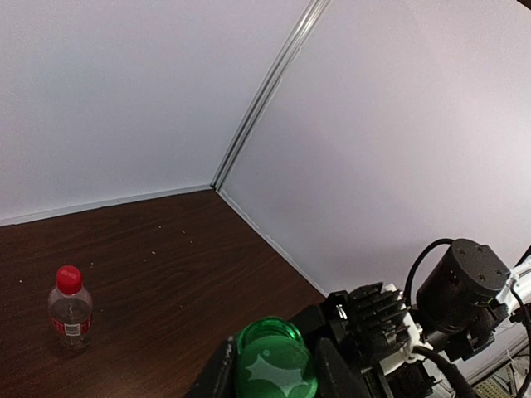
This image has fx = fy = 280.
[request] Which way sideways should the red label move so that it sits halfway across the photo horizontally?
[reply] Right.
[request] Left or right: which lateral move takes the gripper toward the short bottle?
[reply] Left.
